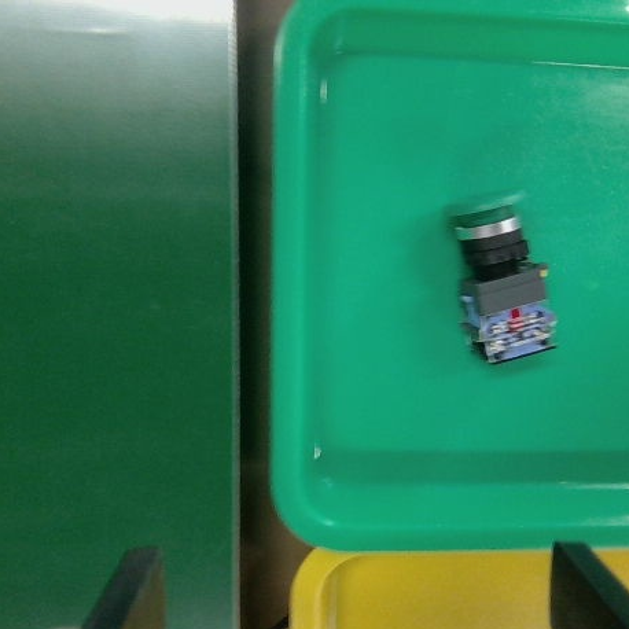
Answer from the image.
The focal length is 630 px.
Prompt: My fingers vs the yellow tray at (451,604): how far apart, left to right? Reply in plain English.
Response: That's 6.5 centimeters to the right.

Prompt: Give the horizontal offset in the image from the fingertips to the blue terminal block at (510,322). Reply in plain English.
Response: 8.1 centimeters to the right, more or less.

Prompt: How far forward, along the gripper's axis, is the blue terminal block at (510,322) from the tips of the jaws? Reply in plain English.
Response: The blue terminal block at (510,322) is 13.8 centimeters ahead.

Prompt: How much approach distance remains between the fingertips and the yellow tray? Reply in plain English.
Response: Estimated 17.4 centimeters.

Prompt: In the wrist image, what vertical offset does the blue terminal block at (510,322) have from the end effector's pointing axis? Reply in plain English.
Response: Nudge it 5.0 centimeters up.

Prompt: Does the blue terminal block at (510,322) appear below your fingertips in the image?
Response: No.

